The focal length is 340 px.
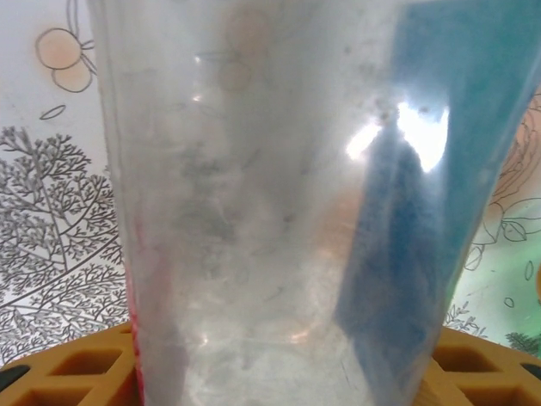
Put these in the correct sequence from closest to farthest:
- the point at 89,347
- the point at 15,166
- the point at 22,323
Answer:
the point at 89,347, the point at 15,166, the point at 22,323

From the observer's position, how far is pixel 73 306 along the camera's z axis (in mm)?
117

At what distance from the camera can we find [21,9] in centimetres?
7.8

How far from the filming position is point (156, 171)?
0.093 m

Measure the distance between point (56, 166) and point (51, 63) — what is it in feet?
0.091

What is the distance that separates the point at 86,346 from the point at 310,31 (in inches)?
3.51

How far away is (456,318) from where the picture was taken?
134 millimetres

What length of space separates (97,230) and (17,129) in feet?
0.115

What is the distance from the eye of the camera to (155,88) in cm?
8.7

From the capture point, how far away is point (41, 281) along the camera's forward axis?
11.2 cm

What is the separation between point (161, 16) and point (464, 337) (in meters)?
0.101

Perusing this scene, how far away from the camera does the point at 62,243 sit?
0.347 ft

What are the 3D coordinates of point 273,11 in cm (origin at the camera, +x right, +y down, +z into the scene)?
(0.1, -4.6, 8.1)

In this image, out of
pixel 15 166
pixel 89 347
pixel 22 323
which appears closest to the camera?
pixel 89 347

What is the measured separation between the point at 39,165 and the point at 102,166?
0.018m

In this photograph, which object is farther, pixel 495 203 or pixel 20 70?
pixel 495 203

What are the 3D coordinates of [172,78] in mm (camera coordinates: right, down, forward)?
(-25, -32, 86)

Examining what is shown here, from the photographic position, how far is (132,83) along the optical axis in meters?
0.086

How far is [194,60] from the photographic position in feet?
0.278

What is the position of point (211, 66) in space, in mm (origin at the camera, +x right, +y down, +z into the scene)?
(-15, -35, 85)

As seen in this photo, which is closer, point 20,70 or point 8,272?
point 20,70

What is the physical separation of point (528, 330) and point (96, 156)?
175 mm
